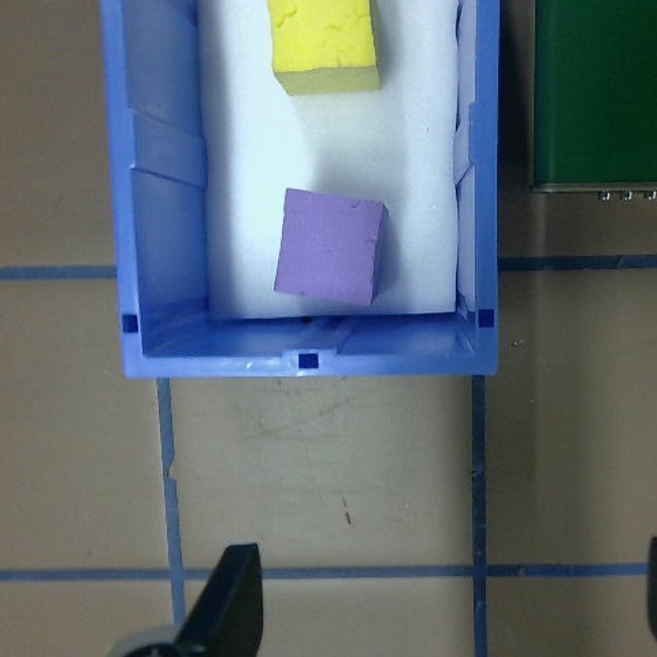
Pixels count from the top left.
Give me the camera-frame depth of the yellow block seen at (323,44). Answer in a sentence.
The depth is 0.364 meters.
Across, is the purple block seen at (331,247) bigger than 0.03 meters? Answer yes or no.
yes
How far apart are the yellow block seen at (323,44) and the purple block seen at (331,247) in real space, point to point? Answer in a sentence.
They're about 0.116 meters apart.
